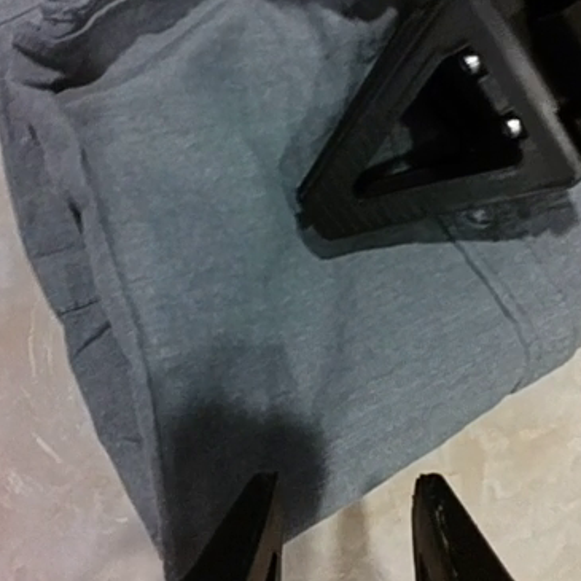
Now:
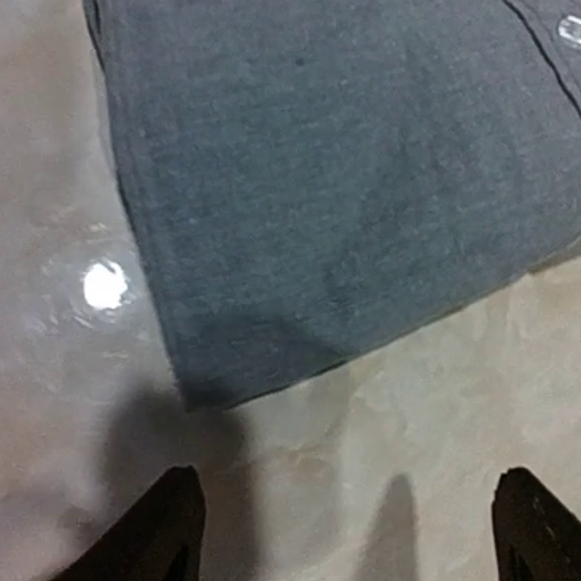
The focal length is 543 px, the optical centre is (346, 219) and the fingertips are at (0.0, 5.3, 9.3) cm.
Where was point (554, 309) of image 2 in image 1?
[530, 463]
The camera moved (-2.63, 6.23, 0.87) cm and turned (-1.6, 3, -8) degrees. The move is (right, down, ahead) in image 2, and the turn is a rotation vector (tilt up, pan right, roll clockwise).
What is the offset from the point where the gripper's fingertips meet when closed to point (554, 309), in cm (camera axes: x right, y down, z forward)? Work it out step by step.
Match in image 1: (530, 463)
Lens distortion: too large to triangulate
Estimated depth ~ 17.7 cm
Right of the camera ~ 7.2 cm
Down from the camera ~ 3.1 cm
From the fingertips = (right, down, depth) - fingertips = (7.2, 3.1, 17.7) - (0.0, 5.3, 9.3) = (7.2, -2.2, 8.4) cm
Would the fingertips close on that exact spot? no
